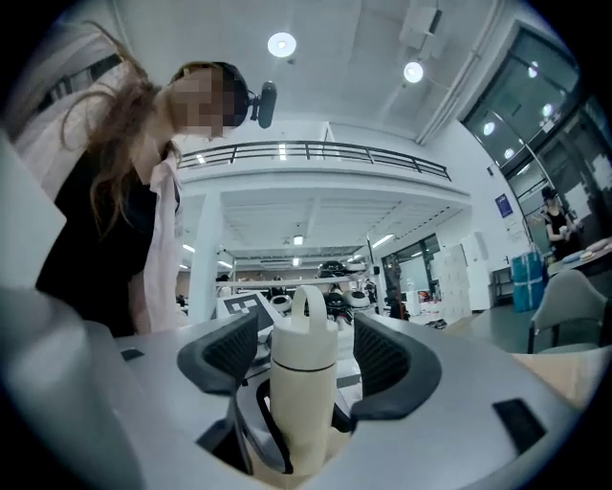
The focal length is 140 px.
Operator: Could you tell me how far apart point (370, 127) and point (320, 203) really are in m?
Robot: 3.13 metres
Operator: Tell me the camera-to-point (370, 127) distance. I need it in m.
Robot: 3.24 metres
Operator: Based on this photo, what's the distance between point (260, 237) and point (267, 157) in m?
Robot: 2.14 metres
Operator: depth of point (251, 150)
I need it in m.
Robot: 2.35 metres
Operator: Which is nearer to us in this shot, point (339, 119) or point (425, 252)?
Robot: point (339, 119)
